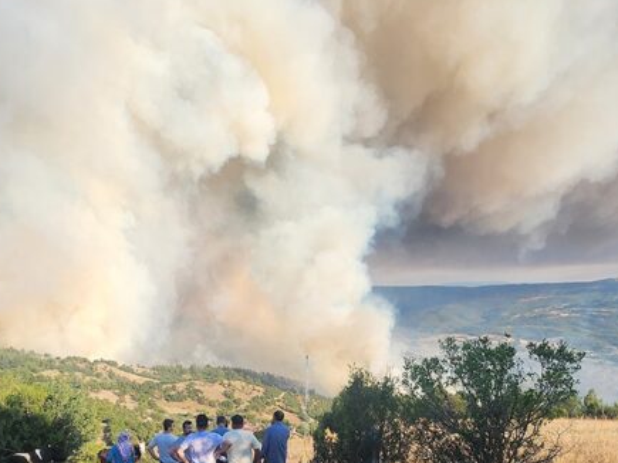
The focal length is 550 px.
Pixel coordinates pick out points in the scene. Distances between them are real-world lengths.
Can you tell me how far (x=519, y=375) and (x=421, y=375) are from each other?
52.4 inches

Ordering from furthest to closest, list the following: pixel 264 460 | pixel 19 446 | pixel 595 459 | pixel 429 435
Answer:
pixel 19 446 > pixel 595 459 > pixel 264 460 > pixel 429 435

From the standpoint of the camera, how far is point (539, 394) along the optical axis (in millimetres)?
6894

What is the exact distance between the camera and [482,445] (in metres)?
7.00

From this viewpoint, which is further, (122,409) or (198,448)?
(122,409)

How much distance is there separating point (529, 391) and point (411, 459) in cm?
209

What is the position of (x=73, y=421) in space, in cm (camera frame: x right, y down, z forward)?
(-908, 746, 2237)

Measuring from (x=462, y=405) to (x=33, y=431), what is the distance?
57.3 feet

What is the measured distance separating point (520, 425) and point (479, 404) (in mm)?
595

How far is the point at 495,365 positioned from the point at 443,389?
2.67 ft

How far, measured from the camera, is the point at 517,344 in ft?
27.0

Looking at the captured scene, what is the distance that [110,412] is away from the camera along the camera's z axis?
208 feet

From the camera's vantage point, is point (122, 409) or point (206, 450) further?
point (122, 409)

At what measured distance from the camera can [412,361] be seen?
7681mm

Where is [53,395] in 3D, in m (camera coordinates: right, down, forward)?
(-10.21, 6.70, 23.30)

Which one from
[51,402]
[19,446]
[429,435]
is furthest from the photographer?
[51,402]

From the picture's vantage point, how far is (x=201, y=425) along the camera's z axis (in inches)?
350

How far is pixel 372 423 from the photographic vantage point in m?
7.75

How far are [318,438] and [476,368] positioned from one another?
8.42 feet

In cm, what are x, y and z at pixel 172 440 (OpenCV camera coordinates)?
(-248, 391, 1041)

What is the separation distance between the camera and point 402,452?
768 cm

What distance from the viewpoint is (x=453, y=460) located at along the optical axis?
704 cm

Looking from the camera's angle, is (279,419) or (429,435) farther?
(279,419)
